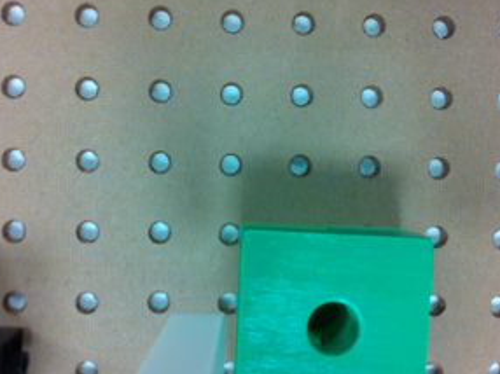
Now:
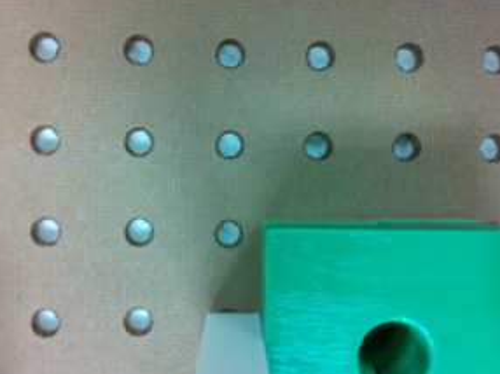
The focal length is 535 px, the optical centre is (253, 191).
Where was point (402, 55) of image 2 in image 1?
[367, 94]
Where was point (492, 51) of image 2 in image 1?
[438, 90]
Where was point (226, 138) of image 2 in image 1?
[228, 159]
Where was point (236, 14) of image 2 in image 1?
[236, 63]
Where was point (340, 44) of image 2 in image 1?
[317, 86]
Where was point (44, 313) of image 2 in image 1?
[85, 295]
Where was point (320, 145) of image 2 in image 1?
[302, 165]
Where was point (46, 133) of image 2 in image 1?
[88, 155]
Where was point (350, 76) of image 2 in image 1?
[325, 111]
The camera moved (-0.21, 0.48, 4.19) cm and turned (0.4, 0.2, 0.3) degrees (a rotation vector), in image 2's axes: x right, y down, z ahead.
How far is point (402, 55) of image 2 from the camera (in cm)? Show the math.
In image 1: (367, 94)
Lens distortion: small
Without the rotation = (367, 94) rotated by (-0.4, -0.2, -0.3) degrees = (364, 97)
Parallax in y = 97 − 55 = 42 px
Pixels from centre = 97 − 191 = -94 px
Depth = (focal length × move down − pixels from centre × move ahead) ÷ parallax = (535 × 0.48 − (-94) × 4.19) ÷ 42 = (256.8 − (-393.86)) ÷ 42 = 650.66 ÷ 42 = 15.5 cm
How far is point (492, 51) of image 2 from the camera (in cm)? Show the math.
In image 1: (438, 90)
Lens distortion: small
Without the rotation = (438, 90) rotated by (-0.4, -0.2, -0.3) degrees = (435, 93)
Parallax in x = 435 − 492 = -57 px
Pixels from centre = 435 − 253 = 182 px
Depth = (focal length × move right − pixels from centre × move ahead) ÷ parallax = (535 × (-0.21) − 182 × 4.19) ÷ (-57) = (-112.35 − 762.58) ÷ (-57) = -874.93 ÷ (-57) = 15.3 cm
